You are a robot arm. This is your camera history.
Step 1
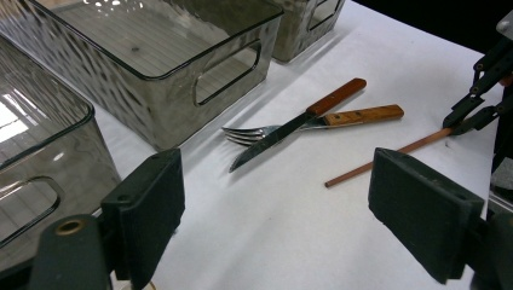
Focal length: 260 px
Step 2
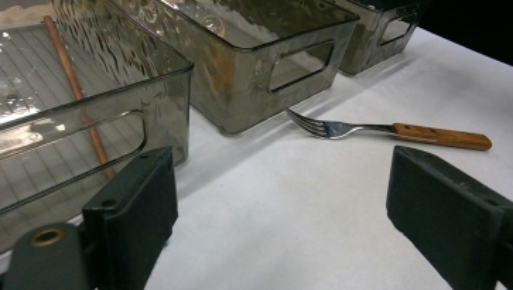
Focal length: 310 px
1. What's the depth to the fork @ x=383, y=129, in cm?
27.3
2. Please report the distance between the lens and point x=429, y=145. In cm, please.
28.3
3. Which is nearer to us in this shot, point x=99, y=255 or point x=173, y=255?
point x=99, y=255
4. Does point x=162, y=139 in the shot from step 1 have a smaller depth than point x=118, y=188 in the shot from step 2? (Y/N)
N
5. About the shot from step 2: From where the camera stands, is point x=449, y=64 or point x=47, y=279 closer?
point x=47, y=279
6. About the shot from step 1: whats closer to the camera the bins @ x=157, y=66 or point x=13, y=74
point x=13, y=74
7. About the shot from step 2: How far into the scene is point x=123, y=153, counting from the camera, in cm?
17.3
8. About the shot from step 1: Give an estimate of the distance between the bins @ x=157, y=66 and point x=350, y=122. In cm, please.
20.5
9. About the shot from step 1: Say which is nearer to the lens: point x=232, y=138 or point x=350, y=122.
point x=232, y=138
